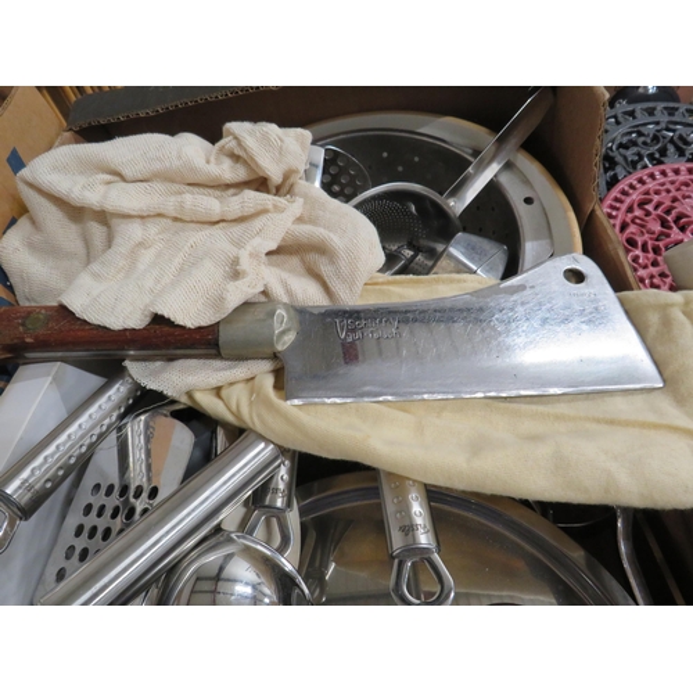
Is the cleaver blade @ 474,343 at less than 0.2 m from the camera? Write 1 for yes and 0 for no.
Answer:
0
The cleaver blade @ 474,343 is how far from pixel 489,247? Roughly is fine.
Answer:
0.14 m.
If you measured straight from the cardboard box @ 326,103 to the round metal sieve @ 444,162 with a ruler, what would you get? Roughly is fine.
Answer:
0.10 m.
